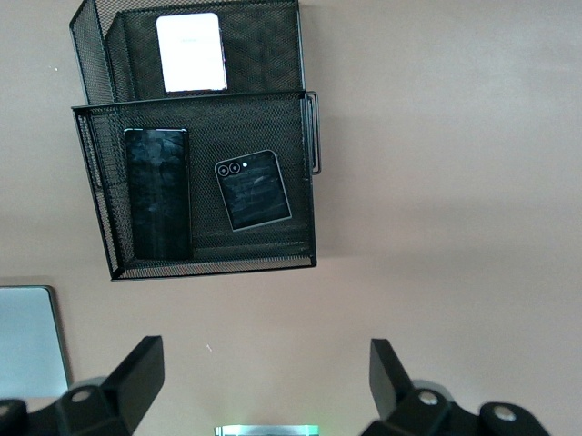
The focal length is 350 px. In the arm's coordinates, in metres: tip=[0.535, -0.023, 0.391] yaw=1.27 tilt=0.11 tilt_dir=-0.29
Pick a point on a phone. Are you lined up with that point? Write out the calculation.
Phone: at (251, 183)
Going straight down, the gripper lands at: (281, 222)
Error right in the picture ≈ -0.034 m
Error up in the picture ≈ 0.045 m
Picture right, in the arm's axes = (cos(yaw), sin(yaw)) = (cos(1.27), sin(1.27)) = (0.296, 0.955)
Picture up, in the arm's axes = (-sin(yaw), cos(yaw)) = (-0.955, 0.296)
Move = error right · picture right + error up · picture up = -0.034 · (0.296, 0.955) + 0.045 · (-0.955, 0.296) = (-0.053, -0.019) m
Goal = tip + move = (0.535, -0.023) + (-0.053, -0.019) = (0.482, -0.042) m
Distance to move = √((-0.053)² + (-0.019)²) = 0.056 m
Lined up (within 0.02 m)? 0.056 ≥ 0.02, so no
